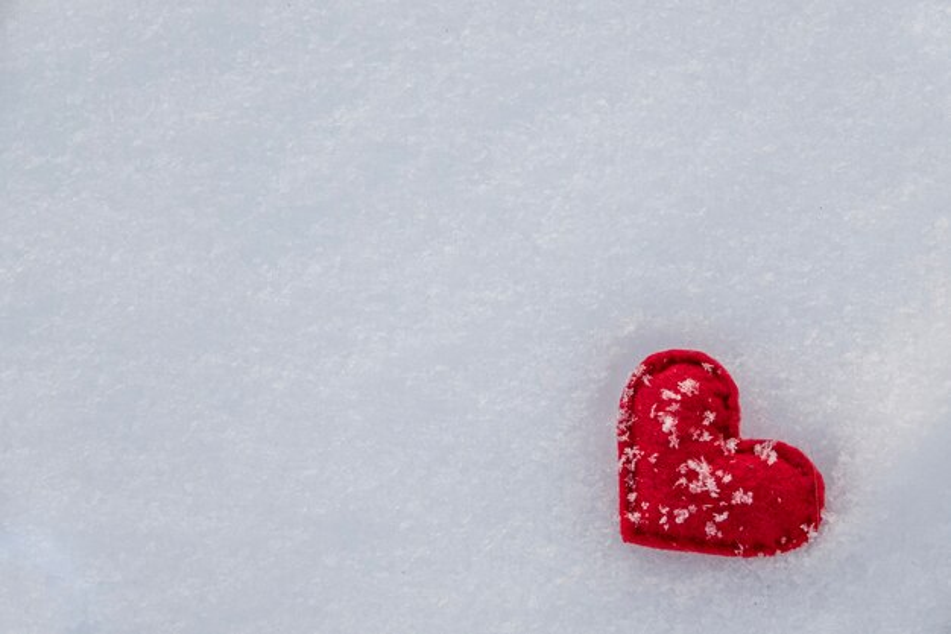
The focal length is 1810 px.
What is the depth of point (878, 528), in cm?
39.4
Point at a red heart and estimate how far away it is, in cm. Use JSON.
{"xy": [707, 467], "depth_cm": 38.6}
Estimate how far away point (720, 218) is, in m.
0.399
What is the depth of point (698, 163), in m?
0.400
